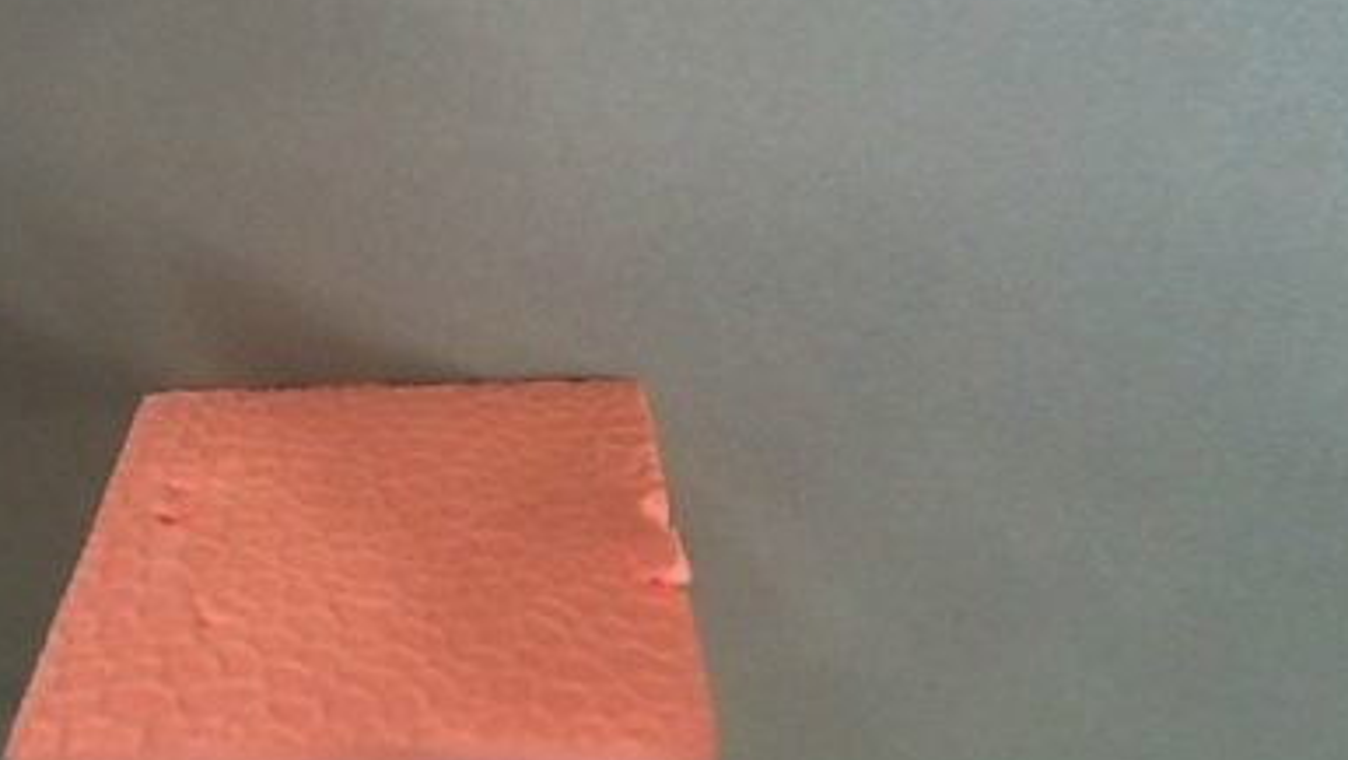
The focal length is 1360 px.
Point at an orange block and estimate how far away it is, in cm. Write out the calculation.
Position in the image: (365, 744)
Edge pixels: (8, 751), (712, 751)
Apparent size = 712 - 8 = 704 px
Real size: about 5.7 cm
Distance = focal length * real size / apparent size = 1360 * 5.7 / 704 = 11.0 cm
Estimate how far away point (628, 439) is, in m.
0.15
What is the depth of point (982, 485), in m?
0.17
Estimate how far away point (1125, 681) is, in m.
0.18
